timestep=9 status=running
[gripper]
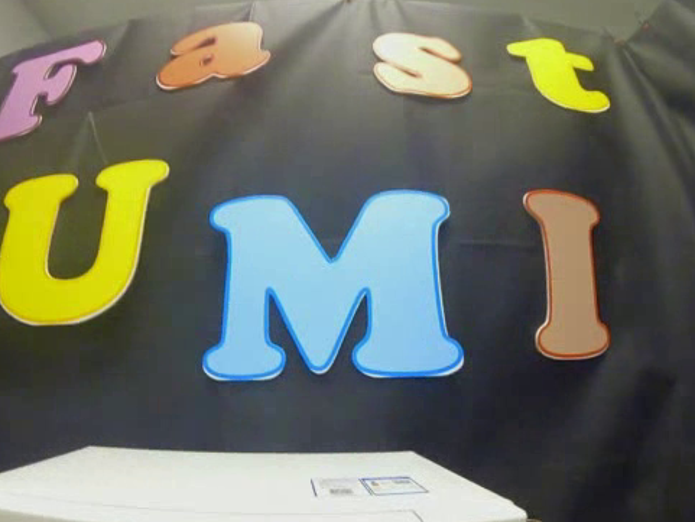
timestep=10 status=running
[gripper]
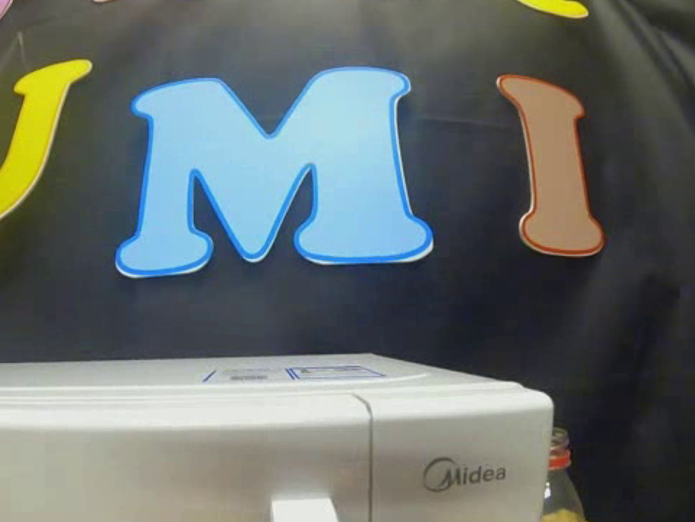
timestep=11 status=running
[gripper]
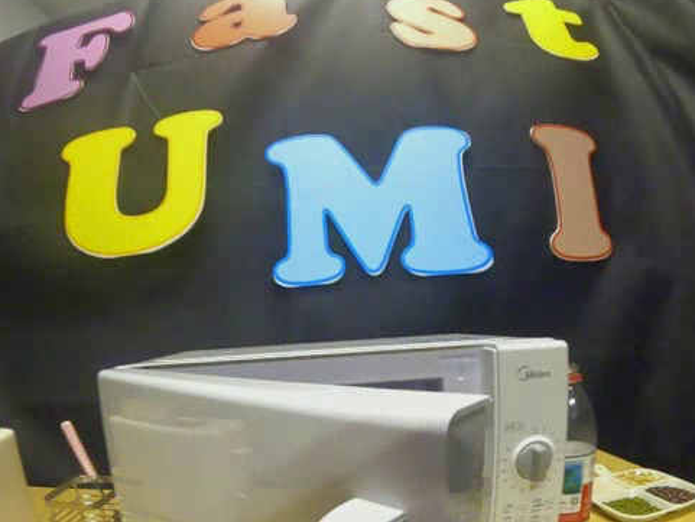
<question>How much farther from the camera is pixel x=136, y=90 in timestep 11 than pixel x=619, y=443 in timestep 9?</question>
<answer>24.6 centimeters</answer>
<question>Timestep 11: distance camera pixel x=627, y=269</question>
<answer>Approximately 78.0 centimeters</answer>
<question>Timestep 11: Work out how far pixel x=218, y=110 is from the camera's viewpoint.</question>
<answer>Approximately 81.9 centimeters</answer>
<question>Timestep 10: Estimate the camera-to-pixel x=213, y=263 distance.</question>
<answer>Approximately 48.6 centimeters</answer>
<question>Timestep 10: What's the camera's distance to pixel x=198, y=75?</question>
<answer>Approximately 56.2 centimeters</answer>
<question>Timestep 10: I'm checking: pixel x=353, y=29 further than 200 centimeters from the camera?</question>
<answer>Nope</answer>
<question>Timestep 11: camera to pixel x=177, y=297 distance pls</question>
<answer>Approximately 71.7 centimeters</answer>
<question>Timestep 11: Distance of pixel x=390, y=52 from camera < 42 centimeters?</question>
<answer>Nope</answer>
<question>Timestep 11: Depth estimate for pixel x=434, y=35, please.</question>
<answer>Approximately 90.7 centimeters</answer>
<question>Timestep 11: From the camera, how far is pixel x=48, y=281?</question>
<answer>Approximately 71.4 centimeters</answer>
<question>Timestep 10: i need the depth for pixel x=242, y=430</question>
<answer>Approximately 13.1 centimeters</answer>
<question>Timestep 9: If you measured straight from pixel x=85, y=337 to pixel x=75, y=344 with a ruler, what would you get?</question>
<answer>Approximately 2.0 centimeters</answer>
